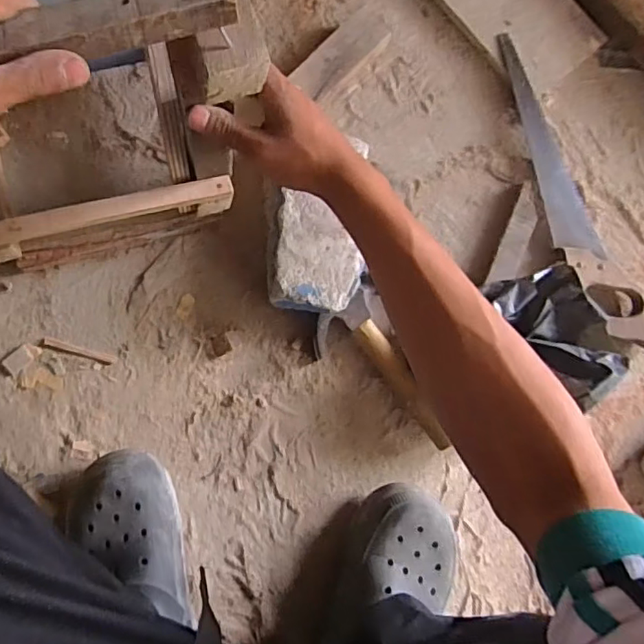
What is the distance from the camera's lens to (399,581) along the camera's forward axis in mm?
589

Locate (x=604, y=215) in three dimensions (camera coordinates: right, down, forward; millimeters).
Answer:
(351, -139, 750)

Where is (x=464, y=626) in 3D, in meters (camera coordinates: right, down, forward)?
(0.120, 0.264, 0.518)

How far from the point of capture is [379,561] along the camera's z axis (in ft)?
1.924

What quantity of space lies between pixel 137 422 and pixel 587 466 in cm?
45.0

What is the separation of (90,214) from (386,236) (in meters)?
0.314

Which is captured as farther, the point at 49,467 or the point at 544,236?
the point at 544,236

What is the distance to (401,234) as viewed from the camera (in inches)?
15.32

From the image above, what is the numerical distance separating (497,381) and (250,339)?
344 mm

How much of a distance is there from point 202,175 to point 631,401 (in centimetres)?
58.5

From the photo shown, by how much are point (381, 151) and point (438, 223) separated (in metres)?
0.118

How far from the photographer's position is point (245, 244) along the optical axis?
25.66 inches

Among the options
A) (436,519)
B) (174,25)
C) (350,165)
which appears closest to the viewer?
(174,25)

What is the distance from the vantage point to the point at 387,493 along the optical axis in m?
0.623

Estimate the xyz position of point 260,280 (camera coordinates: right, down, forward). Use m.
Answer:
(-0.077, -0.052, 0.659)

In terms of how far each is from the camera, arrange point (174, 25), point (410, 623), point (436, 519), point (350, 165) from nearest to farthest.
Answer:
1. point (174, 25)
2. point (350, 165)
3. point (410, 623)
4. point (436, 519)

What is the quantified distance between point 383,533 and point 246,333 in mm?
260

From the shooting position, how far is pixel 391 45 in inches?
28.46

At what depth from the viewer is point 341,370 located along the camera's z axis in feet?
2.189

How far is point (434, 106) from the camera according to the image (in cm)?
72.9

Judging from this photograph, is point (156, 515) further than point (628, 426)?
No

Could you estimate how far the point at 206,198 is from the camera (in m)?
0.559

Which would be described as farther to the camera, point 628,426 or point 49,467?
point 628,426
